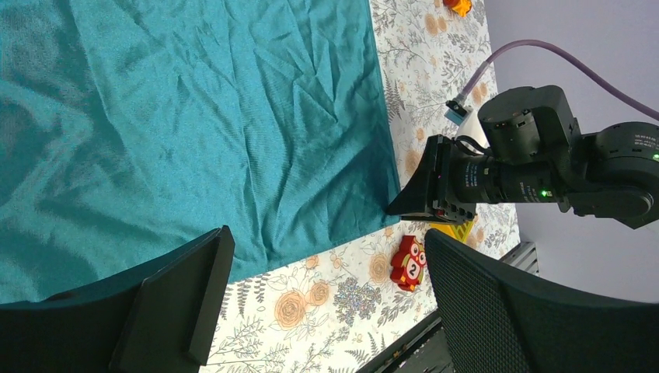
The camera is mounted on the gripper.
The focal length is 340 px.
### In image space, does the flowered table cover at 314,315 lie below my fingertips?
yes

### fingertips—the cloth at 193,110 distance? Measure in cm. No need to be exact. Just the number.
22

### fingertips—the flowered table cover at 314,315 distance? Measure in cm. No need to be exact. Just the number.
26

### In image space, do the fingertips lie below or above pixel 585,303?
above

